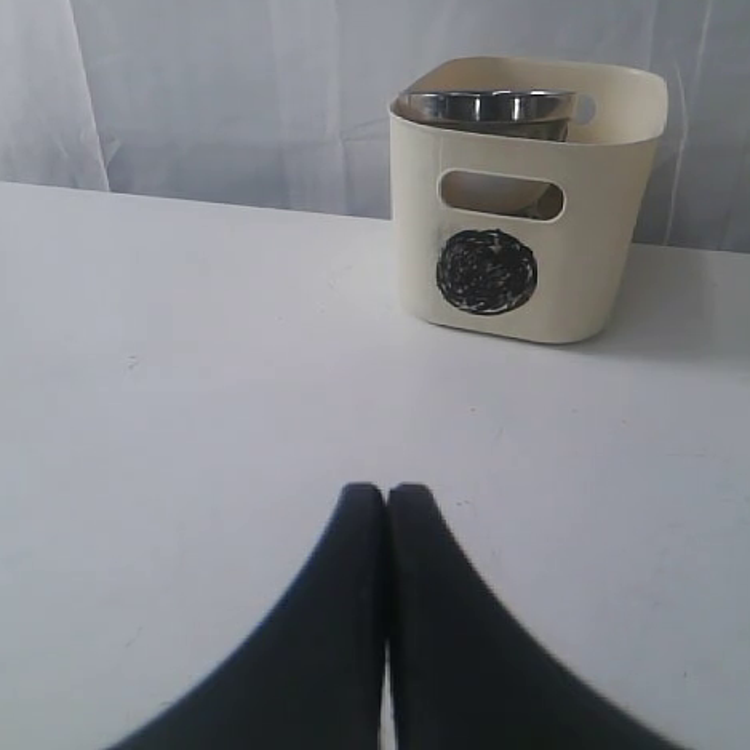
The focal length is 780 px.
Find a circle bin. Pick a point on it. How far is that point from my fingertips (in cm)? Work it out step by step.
Where the fingertips would meet: at (385, 540), depth: about 12.0 cm
Circle bin: at (531, 277), depth: about 56.4 cm
Ahead = object depth - fingertip depth = 56.4 - 12.0 = 44.4 cm
Right of the fingertips: about 11.1 cm
Down from the fingertips: about -7.0 cm
Total distance = sqrt(ahead^2 + right^2 + down^2) = sqrt(44.4^2 + 11.1^2 + (-7.0)^2) = 46.3 cm
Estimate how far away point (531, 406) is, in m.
0.518
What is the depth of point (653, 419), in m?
0.510
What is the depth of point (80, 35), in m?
0.851
